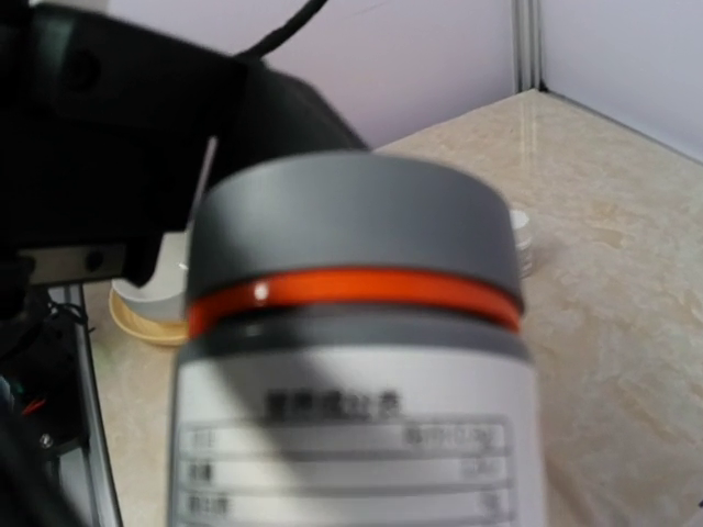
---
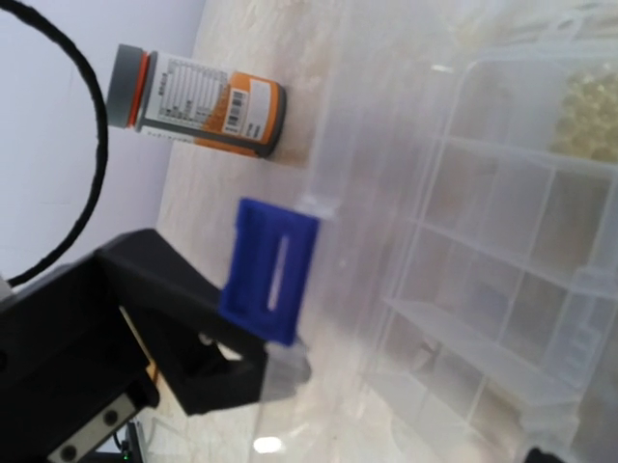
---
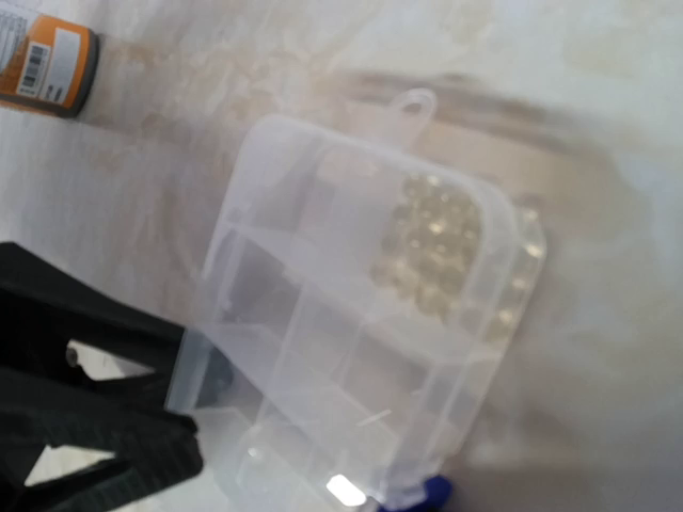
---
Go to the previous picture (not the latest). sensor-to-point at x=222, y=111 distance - 28.8cm
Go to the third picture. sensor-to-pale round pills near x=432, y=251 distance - 10.5cm
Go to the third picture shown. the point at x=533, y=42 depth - 9.3cm
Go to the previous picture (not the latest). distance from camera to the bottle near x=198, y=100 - 28.2cm
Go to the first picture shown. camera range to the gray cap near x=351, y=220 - 6.2cm
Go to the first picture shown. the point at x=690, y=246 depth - 49.9cm
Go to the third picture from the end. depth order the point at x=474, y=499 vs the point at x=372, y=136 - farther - The point at x=372, y=136
